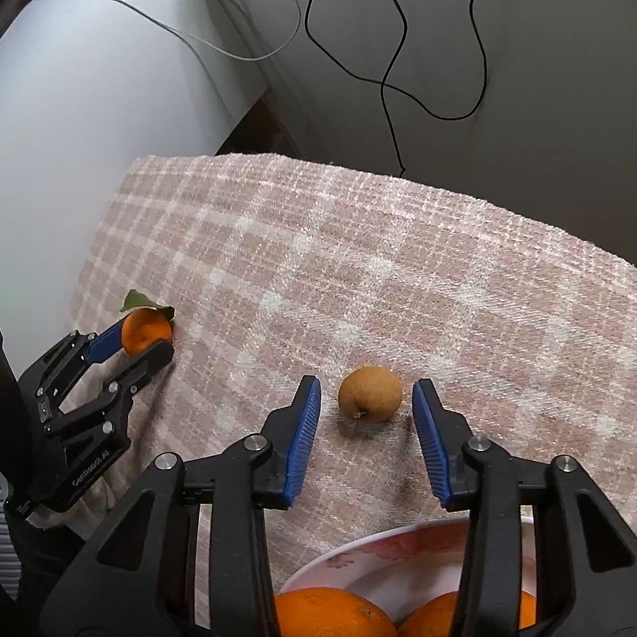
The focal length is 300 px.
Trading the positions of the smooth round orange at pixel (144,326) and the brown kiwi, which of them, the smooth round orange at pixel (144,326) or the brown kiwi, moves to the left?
The brown kiwi.
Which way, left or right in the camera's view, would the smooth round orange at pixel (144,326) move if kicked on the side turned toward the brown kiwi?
Left.
